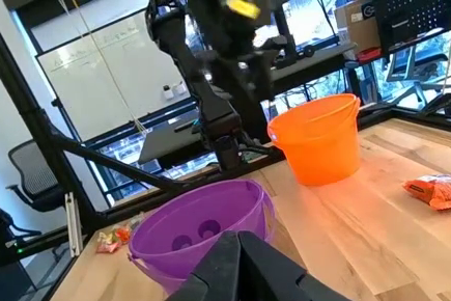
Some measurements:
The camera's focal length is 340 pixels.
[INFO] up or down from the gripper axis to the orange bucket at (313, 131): down
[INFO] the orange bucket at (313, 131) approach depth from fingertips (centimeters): 41.8
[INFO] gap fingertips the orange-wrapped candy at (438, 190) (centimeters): 37.4
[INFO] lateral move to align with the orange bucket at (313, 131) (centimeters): 14.3 right
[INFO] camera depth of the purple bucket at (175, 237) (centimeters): 40.6
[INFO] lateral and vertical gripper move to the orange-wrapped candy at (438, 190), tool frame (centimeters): 24.9 right, then 8.2 down
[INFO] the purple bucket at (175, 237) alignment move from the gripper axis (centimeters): 5.5 left, then 14.2 down
